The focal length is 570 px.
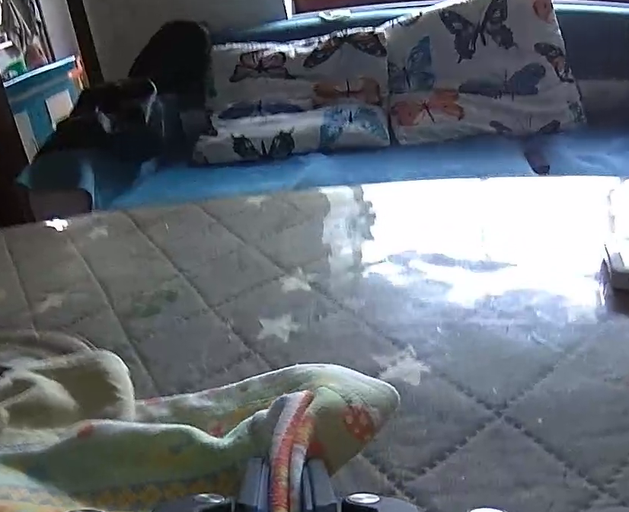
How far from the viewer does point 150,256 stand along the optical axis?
0.410m

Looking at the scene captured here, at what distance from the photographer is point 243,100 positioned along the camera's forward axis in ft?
5.859

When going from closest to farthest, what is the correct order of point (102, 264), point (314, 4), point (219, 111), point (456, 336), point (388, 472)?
1. point (388, 472)
2. point (456, 336)
3. point (102, 264)
4. point (219, 111)
5. point (314, 4)

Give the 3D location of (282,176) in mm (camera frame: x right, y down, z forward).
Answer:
(-81, -210, 1479)

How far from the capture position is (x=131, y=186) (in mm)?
1606

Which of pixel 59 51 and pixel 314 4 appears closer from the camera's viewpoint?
pixel 314 4

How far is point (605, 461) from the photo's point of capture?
18.4 centimetres

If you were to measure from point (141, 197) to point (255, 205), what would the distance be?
1.157 metres

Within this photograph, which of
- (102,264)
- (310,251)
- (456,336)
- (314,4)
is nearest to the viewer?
(456,336)

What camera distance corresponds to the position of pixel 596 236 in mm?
336

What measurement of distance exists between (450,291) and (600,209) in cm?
15.5

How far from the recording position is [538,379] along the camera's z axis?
0.231m

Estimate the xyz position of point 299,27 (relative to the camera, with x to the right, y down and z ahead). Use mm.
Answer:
(-42, -780, 1813)

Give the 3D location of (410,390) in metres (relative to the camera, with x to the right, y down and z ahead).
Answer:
(0.042, 0.058, 0.240)

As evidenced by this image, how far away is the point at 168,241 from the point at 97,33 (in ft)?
6.483

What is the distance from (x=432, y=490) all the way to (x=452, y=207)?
0.816ft

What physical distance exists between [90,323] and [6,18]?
13.081 feet

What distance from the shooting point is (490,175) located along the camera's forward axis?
1311mm

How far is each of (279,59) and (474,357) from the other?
5.433ft

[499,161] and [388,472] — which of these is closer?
[388,472]

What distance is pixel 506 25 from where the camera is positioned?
1.563m

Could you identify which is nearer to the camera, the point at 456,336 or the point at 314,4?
the point at 456,336

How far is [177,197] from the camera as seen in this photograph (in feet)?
4.829
